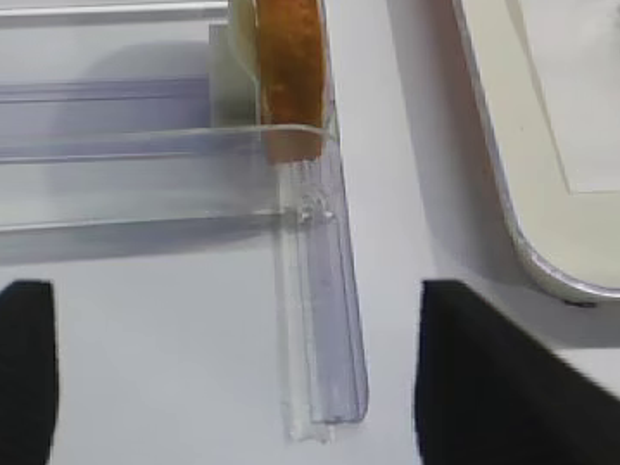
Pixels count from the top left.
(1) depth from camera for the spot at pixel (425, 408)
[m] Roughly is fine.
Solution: 0.12 metres
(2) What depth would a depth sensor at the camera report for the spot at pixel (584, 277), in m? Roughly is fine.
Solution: 0.31 metres
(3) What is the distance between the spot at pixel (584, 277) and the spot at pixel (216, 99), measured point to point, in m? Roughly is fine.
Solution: 0.14 metres
